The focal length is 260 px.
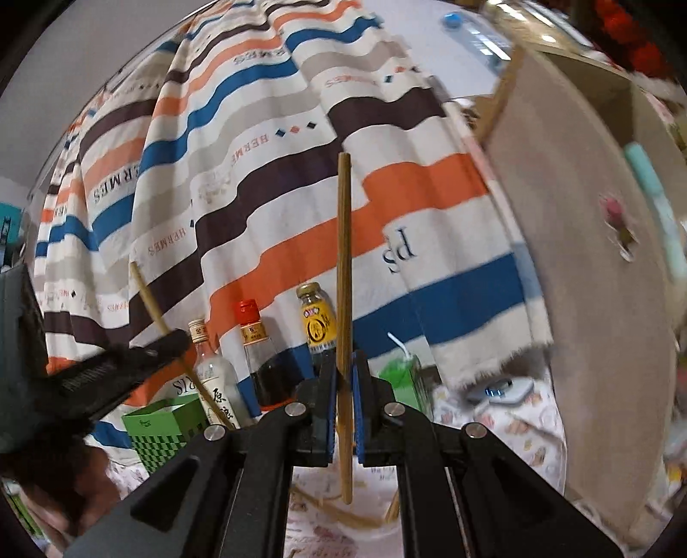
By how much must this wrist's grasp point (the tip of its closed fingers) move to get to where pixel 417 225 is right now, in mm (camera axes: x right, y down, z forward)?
(76, -104, 137)

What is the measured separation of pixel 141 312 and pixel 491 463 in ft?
1.74

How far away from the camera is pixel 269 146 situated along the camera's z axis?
36.4cm

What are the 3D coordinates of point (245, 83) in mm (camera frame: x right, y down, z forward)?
(-195, -410, 377)

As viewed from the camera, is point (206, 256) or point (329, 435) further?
point (206, 256)

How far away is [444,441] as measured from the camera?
0.07 meters

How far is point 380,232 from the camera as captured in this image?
0.37 meters

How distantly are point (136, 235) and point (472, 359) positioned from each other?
56.7 cm

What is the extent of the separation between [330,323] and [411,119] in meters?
0.30

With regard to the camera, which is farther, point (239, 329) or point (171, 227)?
point (171, 227)

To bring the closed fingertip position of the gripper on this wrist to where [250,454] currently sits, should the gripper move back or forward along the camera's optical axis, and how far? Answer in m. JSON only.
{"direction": "back", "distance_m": 0.074}

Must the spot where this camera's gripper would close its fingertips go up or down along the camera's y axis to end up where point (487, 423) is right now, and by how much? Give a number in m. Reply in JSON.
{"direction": "down", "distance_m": 0.136}

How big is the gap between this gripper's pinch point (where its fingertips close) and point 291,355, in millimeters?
269

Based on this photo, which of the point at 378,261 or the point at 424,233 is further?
the point at 378,261

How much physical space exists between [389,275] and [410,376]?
14.4cm

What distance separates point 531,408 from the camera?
0.830 ft

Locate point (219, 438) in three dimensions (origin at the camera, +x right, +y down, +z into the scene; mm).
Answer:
(-36, 43, 61)

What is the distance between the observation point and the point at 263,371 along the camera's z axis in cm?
35.4

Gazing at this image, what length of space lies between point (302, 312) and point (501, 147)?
32.1 centimetres

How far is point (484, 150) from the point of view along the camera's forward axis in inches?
10.06

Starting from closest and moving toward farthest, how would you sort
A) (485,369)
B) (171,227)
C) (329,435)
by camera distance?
(329,435)
(485,369)
(171,227)

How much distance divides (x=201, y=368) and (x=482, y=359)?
0.40 metres

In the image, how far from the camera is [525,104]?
0.15 meters

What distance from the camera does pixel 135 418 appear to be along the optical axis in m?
0.31

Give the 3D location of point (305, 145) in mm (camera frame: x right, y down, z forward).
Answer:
(-63, -233, 379)

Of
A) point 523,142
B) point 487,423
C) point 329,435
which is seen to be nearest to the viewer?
point 329,435

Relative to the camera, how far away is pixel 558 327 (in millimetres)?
224
